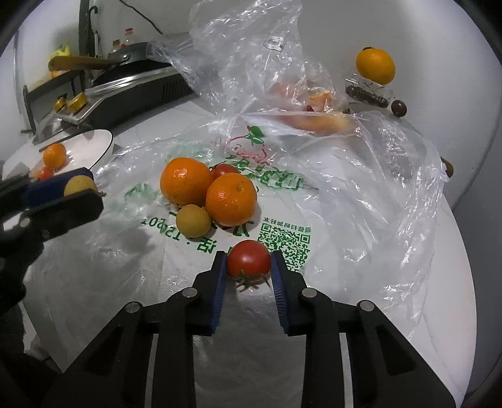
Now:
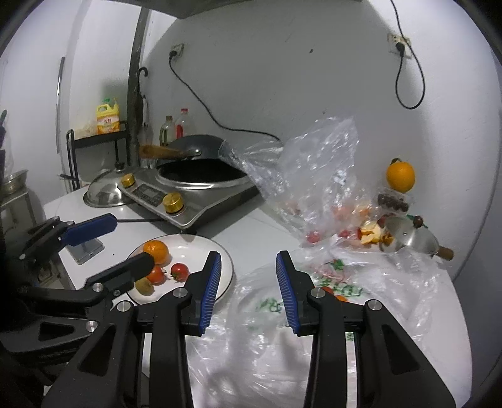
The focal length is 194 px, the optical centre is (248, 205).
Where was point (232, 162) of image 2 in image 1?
[158, 57]
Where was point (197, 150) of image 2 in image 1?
[125, 55]
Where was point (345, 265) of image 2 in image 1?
[266, 136]
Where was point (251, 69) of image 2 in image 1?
out of view
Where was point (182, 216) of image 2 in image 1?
[82, 112]
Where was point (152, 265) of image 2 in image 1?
moved
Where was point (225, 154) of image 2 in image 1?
[153, 52]
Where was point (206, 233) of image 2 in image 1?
[118, 130]
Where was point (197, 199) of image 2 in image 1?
[104, 94]
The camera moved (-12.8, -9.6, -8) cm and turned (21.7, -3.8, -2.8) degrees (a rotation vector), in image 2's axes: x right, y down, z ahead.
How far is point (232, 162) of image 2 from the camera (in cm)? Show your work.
Same point in image 1: (158, 57)
Lens distortion: too large to triangulate
Depth by eye ≈ 52.3 cm
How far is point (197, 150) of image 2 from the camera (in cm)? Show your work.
Same point in image 1: (125, 55)
Lens distortion: too large to triangulate
Depth by eye ≈ 52.9 cm
